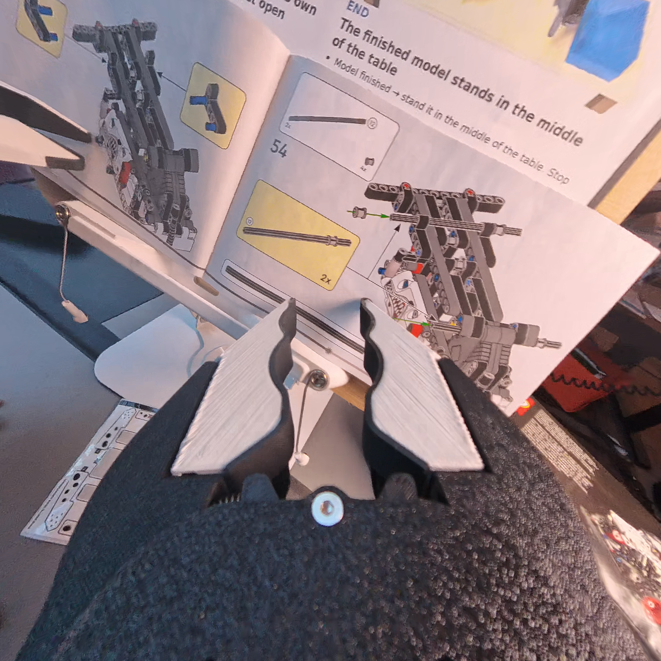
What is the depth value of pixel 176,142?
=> 156 mm
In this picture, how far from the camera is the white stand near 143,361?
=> 293 mm
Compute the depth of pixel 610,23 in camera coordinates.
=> 104 mm
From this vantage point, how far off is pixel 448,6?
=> 115 mm
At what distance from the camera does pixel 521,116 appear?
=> 116 mm
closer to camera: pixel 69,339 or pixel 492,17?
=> pixel 492,17
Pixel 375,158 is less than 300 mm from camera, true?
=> yes
